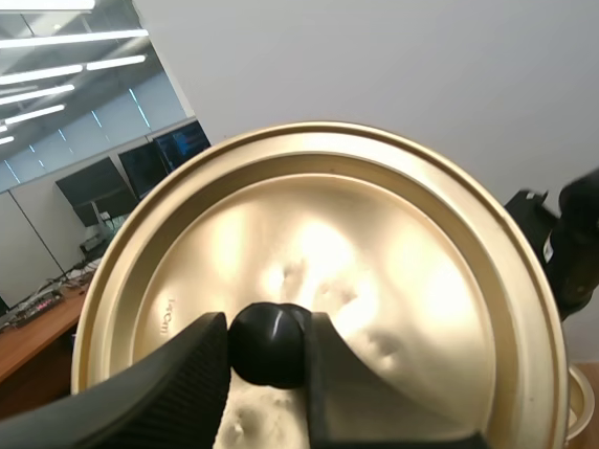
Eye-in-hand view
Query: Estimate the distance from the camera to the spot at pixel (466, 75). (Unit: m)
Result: The spot at pixel (466, 75) sits about 0.49 m away.
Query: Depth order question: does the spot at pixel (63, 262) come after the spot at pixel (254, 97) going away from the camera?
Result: Yes.
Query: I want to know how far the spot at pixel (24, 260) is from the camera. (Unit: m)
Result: Depth: 2.47 m.
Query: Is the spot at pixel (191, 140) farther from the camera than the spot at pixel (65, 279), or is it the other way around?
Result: The spot at pixel (191, 140) is the farther one.
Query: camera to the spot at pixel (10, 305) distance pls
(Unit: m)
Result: It's roughly 2.38 m from the lens.
